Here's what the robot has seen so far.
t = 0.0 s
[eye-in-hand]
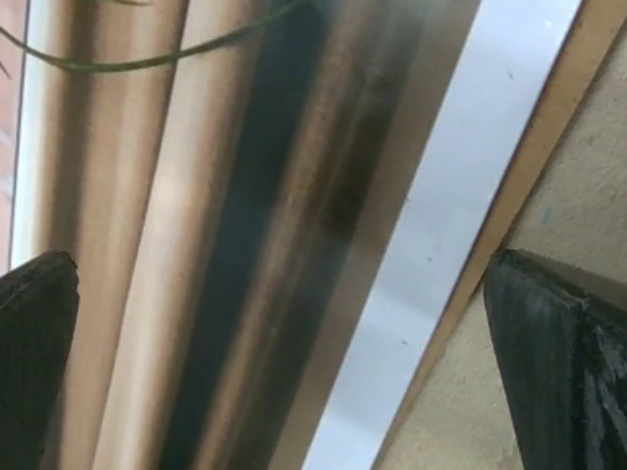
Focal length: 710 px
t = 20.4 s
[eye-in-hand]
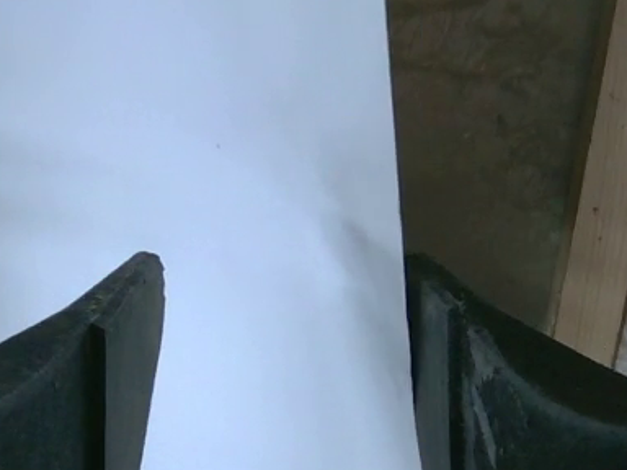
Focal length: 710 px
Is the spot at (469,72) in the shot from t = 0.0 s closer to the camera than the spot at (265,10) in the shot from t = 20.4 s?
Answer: yes
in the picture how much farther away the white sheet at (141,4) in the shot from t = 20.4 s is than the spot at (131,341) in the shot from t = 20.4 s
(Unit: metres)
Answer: 0.126m
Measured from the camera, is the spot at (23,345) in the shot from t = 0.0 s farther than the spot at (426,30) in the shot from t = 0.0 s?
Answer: no
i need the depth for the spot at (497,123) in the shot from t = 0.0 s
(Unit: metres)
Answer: 0.140m
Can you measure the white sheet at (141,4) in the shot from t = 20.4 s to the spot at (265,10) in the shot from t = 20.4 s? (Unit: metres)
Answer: 0.053m
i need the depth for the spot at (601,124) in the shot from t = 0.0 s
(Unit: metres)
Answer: 0.133m
